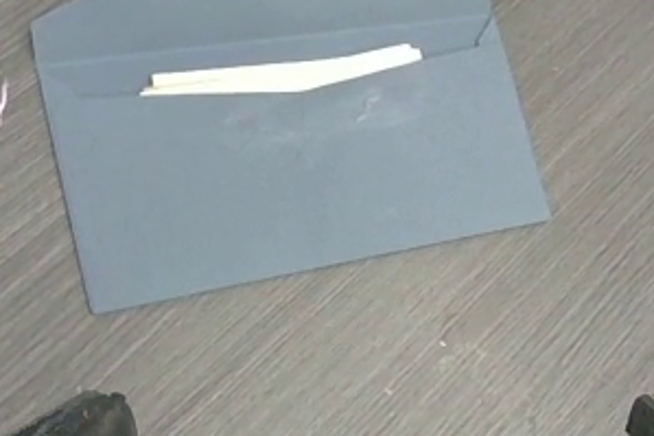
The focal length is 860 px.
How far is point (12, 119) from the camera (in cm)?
35.5
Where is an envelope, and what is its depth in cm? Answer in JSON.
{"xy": [193, 191], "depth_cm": 37.3}
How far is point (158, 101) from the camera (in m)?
0.38
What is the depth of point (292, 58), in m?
0.40
